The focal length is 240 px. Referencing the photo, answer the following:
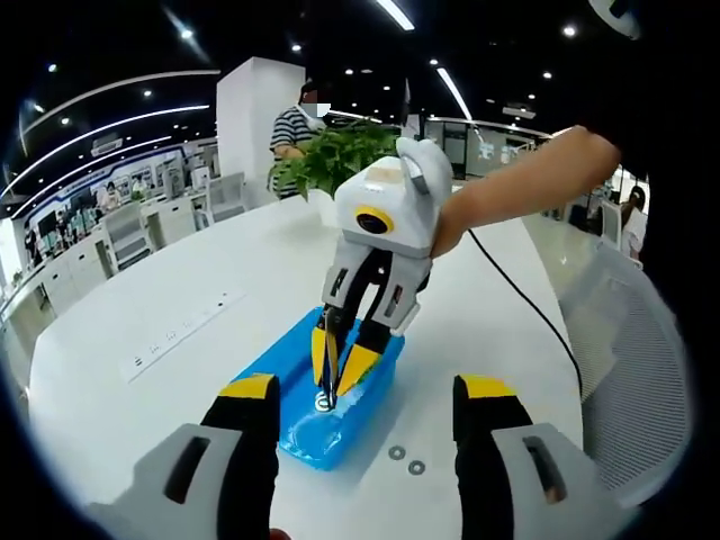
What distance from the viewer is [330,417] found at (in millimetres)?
210

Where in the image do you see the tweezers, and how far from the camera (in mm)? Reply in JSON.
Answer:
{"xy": [327, 381], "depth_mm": 175}

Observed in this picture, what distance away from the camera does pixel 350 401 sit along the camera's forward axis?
0.753 ft

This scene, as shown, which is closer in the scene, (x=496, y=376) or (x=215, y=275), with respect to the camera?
(x=496, y=376)

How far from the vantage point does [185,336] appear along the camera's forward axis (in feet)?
0.978

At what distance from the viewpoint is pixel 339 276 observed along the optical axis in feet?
0.666

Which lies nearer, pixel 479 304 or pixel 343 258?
pixel 343 258

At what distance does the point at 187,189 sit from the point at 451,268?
3376 mm

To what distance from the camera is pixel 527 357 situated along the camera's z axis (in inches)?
10.30

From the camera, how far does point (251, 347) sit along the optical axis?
11.75 inches

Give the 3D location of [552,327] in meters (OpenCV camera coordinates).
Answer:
(0.321, 0.098, 0.304)

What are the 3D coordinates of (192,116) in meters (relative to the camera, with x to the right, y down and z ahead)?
(-3.638, -3.263, 3.213)

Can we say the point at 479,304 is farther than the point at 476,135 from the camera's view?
No

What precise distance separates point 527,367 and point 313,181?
621mm

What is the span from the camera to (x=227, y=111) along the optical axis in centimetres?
243.1

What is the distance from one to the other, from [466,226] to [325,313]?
0.160 meters

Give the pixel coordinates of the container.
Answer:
(358, 396)

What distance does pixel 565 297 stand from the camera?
0.356 metres

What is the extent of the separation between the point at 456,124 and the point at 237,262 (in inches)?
245.88
